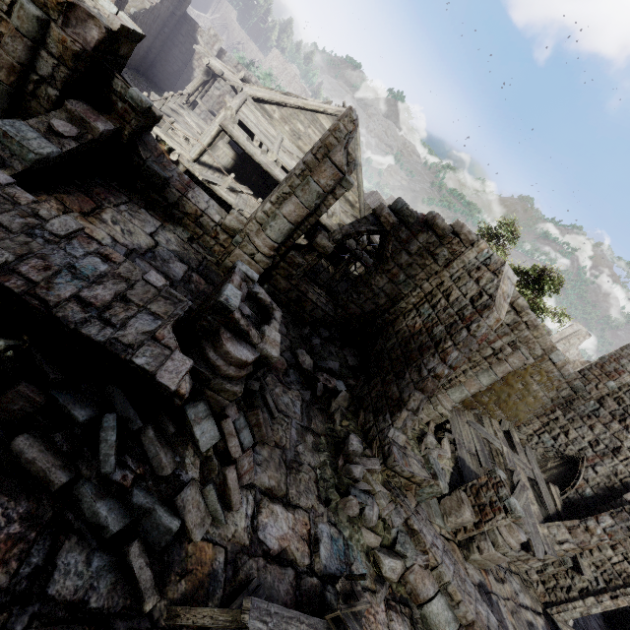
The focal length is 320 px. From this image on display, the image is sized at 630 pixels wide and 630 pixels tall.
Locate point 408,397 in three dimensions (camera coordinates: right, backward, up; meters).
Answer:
(2.48, -8.40, -2.19)

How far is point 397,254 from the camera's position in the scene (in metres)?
9.91

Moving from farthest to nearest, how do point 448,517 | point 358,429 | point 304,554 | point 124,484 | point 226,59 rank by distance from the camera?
1. point 226,59
2. point 448,517
3. point 358,429
4. point 304,554
5. point 124,484

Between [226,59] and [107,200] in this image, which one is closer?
[107,200]

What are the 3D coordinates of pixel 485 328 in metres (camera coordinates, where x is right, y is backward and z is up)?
(4.55, -8.38, -0.35)

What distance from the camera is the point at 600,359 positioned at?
14234mm

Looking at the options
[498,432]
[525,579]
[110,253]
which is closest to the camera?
[110,253]

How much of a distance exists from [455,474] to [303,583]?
832 cm

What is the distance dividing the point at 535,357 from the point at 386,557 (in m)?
10.2

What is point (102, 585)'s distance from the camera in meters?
3.33

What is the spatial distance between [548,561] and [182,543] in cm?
1406

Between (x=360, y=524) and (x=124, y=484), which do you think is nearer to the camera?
(x=124, y=484)

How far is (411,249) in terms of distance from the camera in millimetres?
9844

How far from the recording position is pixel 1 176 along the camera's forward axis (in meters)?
4.16

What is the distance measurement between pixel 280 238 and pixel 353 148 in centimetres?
984

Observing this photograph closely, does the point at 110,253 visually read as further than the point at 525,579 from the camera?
No

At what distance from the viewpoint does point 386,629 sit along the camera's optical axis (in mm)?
5676

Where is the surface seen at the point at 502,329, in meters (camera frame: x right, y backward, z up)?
(7.01, -11.77, -0.53)

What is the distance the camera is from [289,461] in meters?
6.50

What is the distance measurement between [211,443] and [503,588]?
11.2 metres

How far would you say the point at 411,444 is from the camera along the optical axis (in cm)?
1140

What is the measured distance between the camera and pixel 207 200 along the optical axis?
9227 millimetres

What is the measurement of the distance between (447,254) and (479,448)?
822cm
